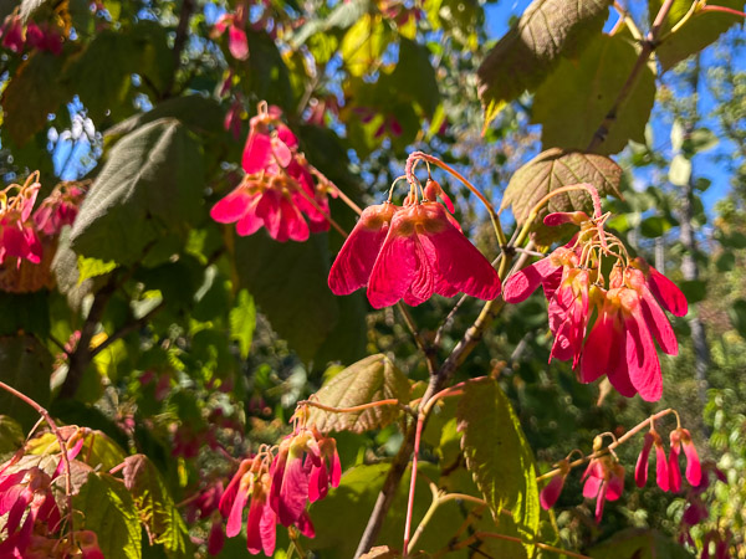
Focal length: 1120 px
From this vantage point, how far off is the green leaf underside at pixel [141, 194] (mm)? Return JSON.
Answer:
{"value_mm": 408}
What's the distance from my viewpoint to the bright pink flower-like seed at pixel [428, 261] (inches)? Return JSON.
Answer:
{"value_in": 11}
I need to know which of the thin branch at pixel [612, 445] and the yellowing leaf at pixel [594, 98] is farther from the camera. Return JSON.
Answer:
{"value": "yellowing leaf"}
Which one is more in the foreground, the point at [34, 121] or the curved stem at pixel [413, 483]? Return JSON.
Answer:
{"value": "curved stem at pixel [413, 483]"}
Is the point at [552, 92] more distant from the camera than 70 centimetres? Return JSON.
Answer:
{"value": false}
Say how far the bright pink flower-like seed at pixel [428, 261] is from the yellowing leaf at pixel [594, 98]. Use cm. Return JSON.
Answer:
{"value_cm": 14}
